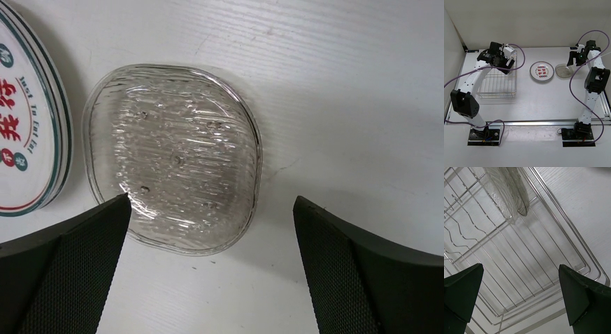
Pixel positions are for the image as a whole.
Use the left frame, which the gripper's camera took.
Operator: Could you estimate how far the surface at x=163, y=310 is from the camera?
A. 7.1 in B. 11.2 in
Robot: B.
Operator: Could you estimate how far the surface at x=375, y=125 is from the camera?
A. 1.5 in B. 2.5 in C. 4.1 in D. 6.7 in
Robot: D.
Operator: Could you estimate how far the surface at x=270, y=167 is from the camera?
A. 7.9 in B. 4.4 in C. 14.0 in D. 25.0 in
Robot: A.
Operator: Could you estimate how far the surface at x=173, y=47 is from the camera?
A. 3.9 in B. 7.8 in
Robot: B.
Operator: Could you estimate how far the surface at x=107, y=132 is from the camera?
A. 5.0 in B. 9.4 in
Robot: B.
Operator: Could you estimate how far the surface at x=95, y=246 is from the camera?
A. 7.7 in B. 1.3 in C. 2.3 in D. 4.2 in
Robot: D.
